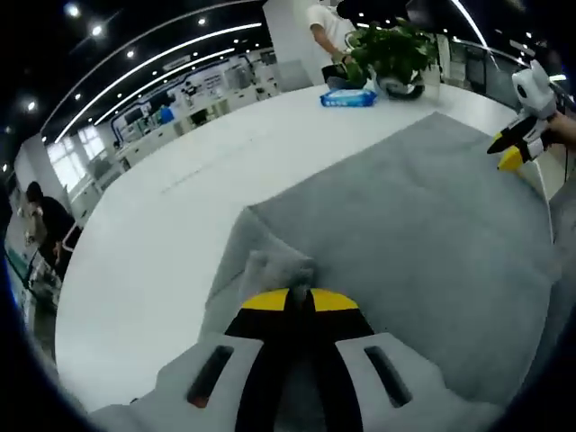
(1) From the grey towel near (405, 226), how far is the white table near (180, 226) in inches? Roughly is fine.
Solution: approx 11 in
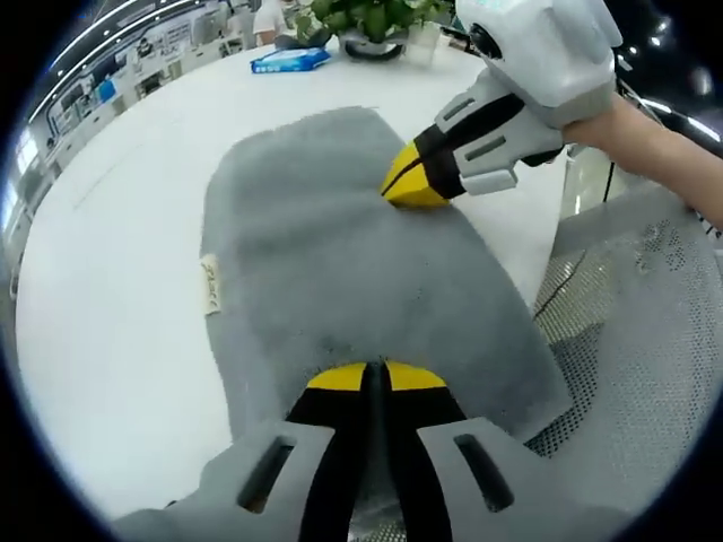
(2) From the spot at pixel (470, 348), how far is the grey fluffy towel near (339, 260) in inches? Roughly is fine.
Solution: approx 4 in
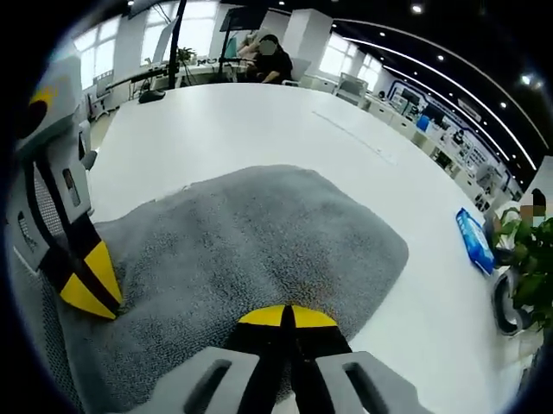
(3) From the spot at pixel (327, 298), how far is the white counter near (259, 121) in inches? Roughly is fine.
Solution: approx 14 in
